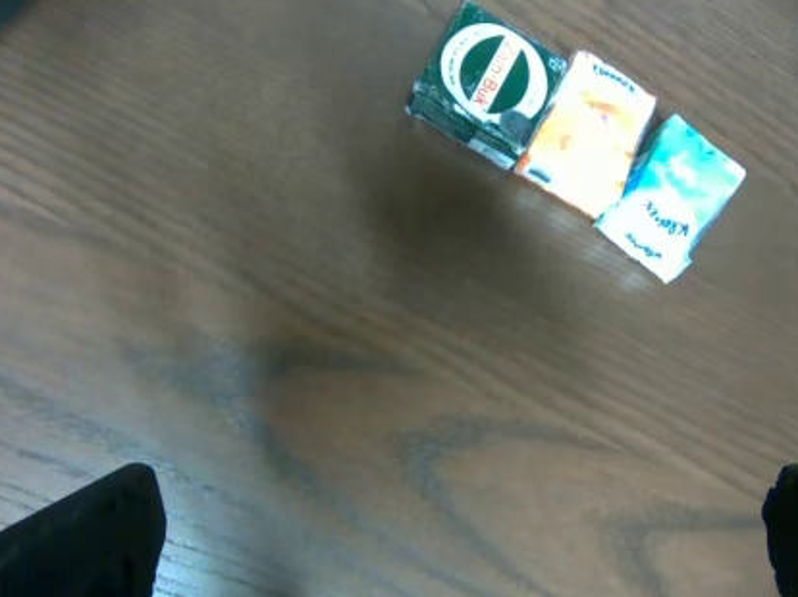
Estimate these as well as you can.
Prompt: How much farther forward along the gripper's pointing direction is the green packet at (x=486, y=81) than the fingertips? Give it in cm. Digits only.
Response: 24.8

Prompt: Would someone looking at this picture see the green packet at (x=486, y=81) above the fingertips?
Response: yes

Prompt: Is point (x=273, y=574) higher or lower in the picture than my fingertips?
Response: lower

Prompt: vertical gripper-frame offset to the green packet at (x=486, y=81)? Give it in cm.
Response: up by 2.6

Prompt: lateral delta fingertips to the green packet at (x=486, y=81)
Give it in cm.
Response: right by 1.4

